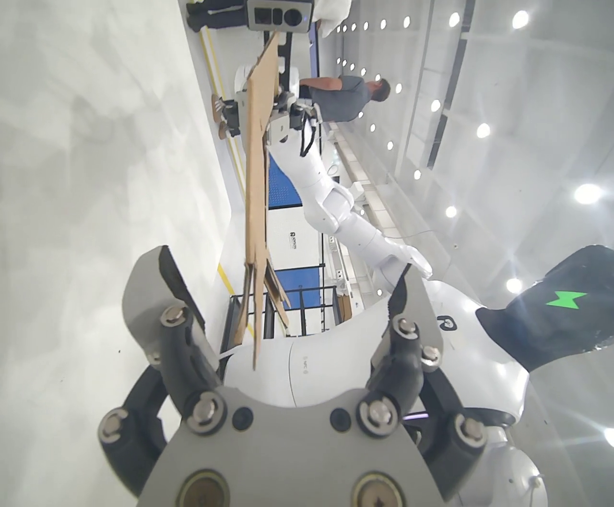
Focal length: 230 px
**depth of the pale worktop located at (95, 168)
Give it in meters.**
approximately 0.229 m

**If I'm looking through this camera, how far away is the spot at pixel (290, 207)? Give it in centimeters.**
approximately 360.9 cm

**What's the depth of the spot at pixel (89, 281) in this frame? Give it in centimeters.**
approximately 21.4 cm

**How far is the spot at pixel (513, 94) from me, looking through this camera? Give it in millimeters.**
approximately 2434 mm

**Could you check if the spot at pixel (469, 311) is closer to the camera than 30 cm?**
no

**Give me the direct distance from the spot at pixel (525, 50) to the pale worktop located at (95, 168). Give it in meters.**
approximately 3.995 m

